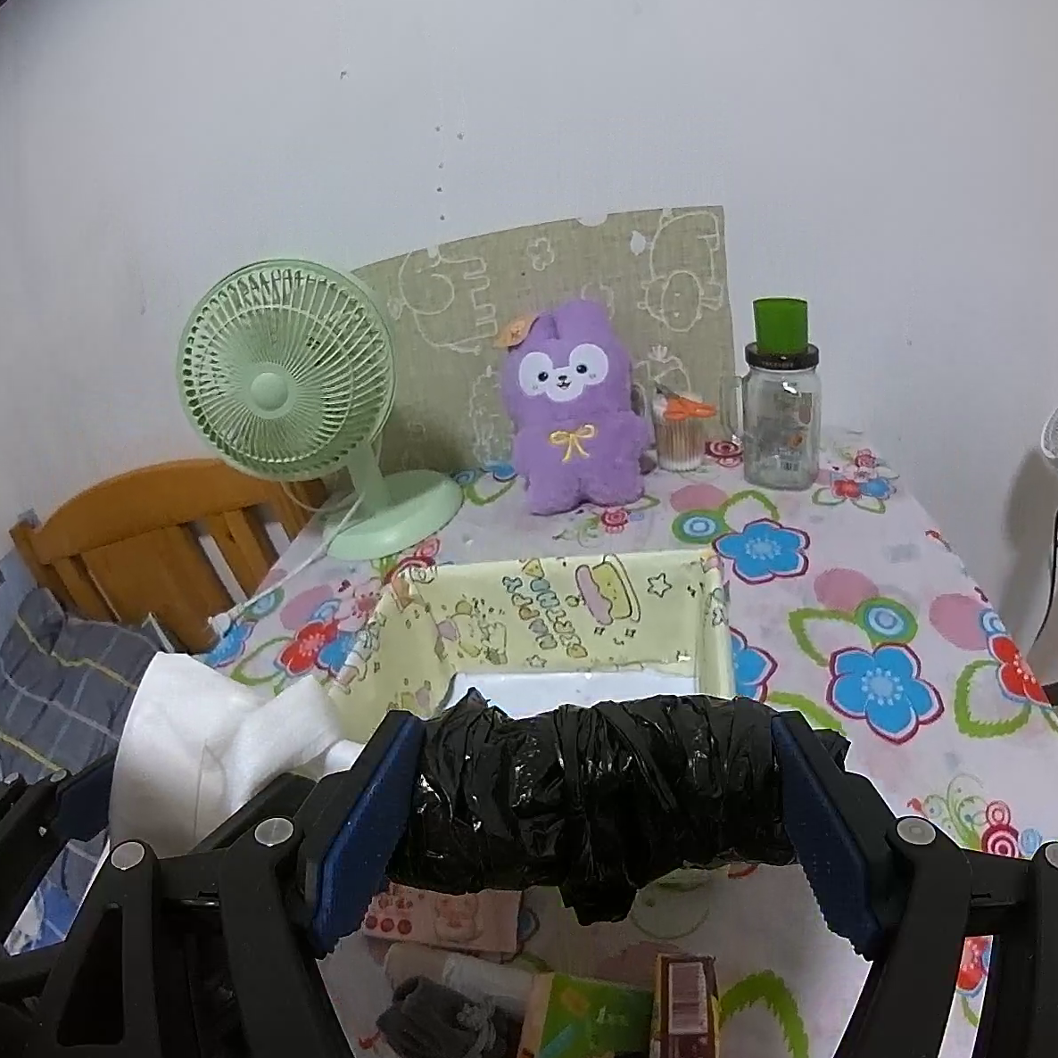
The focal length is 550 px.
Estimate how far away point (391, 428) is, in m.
0.652
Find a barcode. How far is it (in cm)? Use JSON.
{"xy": [685, 978], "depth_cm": 16.7}
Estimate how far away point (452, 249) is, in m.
0.517
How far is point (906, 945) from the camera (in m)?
0.048
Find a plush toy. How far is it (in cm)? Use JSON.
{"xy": [581, 438], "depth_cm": 51.6}
